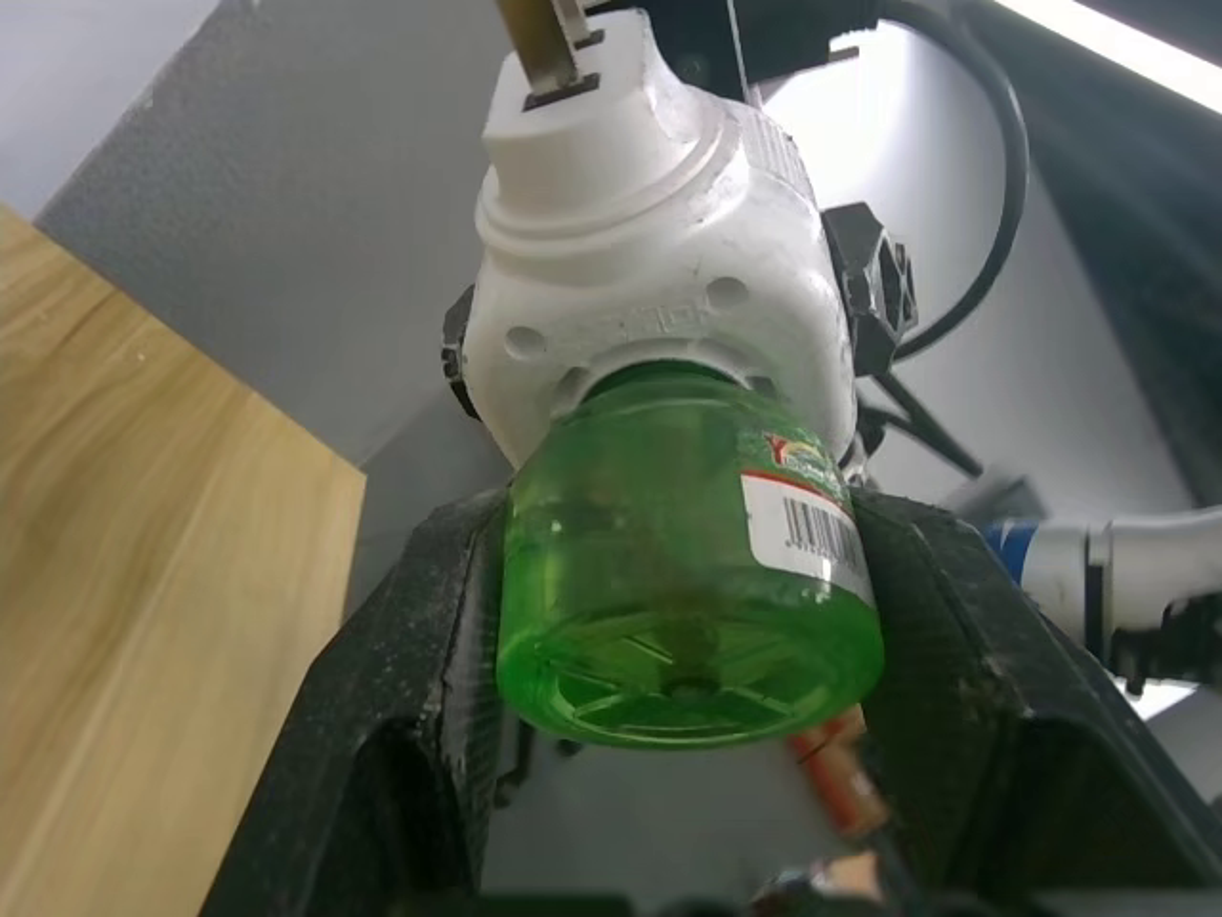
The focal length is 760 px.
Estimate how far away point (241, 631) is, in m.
0.375
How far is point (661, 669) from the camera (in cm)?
7.5
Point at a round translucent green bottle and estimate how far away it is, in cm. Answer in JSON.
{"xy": [690, 602], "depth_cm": 6.7}
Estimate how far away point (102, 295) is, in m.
0.474
